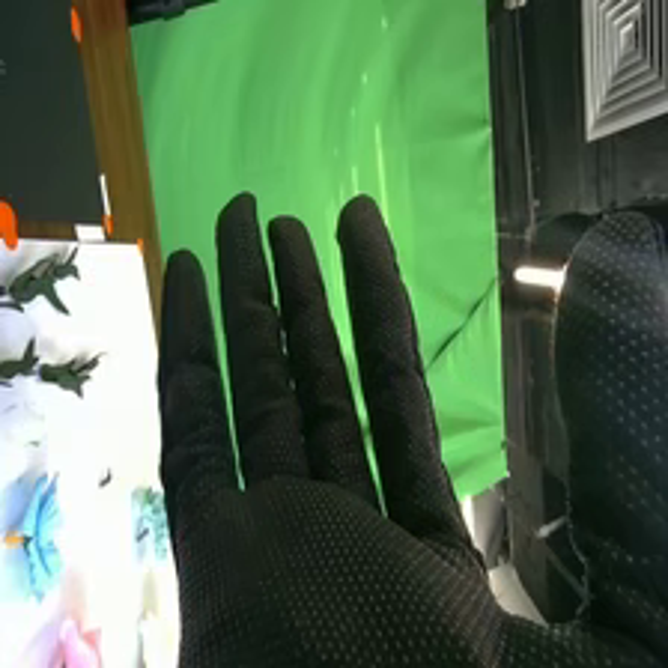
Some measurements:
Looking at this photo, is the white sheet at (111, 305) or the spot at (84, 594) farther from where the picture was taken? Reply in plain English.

From the camera's viewpoint, the farther of the white sheet at (111, 305) and the spot at (84, 594) is the white sheet at (111, 305).

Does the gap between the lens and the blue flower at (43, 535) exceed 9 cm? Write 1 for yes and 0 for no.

1

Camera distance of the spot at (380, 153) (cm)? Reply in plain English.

The spot at (380, 153) is at a depth of 131.6 cm.

